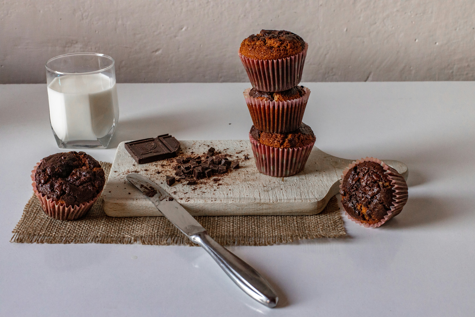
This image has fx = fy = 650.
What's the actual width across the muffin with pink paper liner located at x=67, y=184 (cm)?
7.0 centimeters
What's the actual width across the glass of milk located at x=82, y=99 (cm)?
8.0 centimeters
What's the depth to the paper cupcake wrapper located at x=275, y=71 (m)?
0.647 meters
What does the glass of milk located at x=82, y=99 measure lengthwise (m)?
0.113 meters
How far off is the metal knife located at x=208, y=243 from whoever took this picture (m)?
0.599 meters
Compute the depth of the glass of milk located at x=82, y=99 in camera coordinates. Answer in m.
0.760 meters
